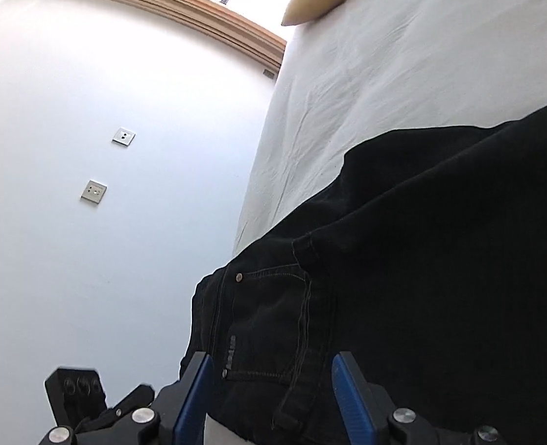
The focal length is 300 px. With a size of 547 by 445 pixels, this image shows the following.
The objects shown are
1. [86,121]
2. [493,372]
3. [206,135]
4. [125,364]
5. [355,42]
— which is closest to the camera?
[493,372]

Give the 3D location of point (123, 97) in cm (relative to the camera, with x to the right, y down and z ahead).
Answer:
(-78.2, -70.5, 137.2)

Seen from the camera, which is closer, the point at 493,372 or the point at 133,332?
the point at 493,372

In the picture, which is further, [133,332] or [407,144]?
[133,332]

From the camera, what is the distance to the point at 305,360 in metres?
0.23

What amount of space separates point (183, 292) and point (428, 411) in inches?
45.18

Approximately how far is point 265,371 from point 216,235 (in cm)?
113.5

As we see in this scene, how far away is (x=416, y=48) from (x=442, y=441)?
1.375ft

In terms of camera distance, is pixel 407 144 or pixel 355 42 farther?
pixel 355 42

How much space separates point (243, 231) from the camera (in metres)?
0.48

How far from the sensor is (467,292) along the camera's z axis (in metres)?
0.14

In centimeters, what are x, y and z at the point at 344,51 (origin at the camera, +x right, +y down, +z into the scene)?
(13.4, -33.5, 50.2)

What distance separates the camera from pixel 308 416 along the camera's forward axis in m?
0.19

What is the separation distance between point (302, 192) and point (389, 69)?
0.694ft

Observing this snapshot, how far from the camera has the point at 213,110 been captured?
66.69 inches

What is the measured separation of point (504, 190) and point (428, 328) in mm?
95

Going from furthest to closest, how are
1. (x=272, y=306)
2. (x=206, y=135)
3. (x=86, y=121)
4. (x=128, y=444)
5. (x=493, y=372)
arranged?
(x=206, y=135)
(x=86, y=121)
(x=272, y=306)
(x=493, y=372)
(x=128, y=444)

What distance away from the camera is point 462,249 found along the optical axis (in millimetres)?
148

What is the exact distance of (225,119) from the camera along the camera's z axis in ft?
5.64

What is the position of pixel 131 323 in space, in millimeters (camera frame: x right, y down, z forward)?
(-546, 366, 1008)

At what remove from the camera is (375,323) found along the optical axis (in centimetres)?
19.3

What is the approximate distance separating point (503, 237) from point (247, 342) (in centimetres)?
26.1

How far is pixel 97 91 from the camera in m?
1.30
